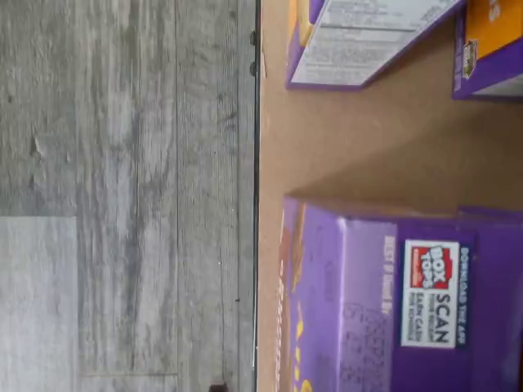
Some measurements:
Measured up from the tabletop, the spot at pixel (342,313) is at 20.1 centimeters.
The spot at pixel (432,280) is 20.3 centimeters above the tabletop.
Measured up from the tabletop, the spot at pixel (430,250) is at 20.2 centimeters.
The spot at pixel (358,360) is 20.3 centimeters above the tabletop.
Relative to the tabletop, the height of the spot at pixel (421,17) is 14.1 centimeters.
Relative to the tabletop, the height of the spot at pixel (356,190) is 0.0 centimeters.
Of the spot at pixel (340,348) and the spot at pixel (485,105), the spot at pixel (485,105) is lower.
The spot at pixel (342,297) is 20.1 centimeters above the tabletop.
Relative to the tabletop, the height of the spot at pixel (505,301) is 20.2 centimeters.
